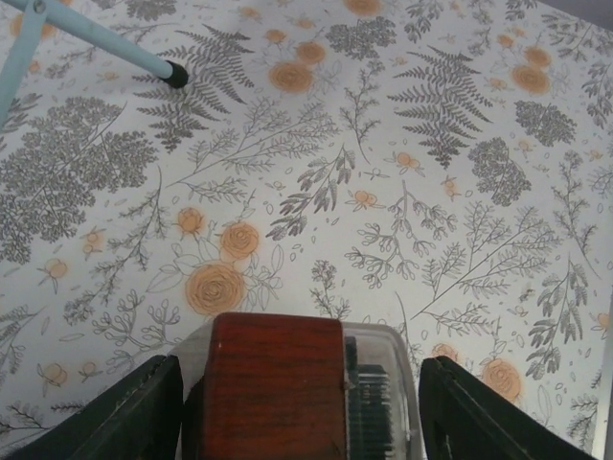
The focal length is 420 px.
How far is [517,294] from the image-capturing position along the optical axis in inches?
12.34

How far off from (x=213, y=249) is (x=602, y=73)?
46.1cm

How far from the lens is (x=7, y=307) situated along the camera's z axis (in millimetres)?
254

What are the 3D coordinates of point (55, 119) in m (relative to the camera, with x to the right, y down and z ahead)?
(-0.202, -0.089, 0.324)

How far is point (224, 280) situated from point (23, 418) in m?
0.138

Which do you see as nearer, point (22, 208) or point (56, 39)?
point (22, 208)

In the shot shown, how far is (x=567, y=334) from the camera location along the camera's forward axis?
305 mm

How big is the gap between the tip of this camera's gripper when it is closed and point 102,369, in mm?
201

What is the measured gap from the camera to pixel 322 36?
0.416 meters

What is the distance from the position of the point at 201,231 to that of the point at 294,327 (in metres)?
0.231

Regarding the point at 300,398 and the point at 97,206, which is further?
the point at 97,206

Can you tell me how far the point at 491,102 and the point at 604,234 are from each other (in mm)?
157

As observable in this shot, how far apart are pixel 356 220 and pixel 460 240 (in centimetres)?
8.3

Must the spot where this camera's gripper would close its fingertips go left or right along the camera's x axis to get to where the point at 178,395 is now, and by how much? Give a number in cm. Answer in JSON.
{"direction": "left", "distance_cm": 2.3}

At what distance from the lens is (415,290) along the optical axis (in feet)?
0.991

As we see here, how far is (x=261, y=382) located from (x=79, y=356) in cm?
22.4

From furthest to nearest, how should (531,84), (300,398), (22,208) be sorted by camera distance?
(531,84) → (22,208) → (300,398)

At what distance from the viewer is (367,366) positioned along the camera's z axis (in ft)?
0.270

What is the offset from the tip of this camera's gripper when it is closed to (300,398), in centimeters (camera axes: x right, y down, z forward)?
(0.0, -0.5, -2.3)

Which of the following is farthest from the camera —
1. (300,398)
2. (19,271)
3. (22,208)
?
(22,208)

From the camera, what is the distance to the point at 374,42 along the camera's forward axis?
0.425 meters

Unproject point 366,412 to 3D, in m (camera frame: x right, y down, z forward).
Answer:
(0.011, 0.034, 0.077)

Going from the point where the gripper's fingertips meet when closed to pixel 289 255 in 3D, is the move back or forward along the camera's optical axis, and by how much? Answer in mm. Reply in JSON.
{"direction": "forward", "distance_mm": 205}

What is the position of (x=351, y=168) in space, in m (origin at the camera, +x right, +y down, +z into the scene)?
(0.037, -0.051, 0.345)

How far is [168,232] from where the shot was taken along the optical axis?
0.294 m

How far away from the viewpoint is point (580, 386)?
0.288m
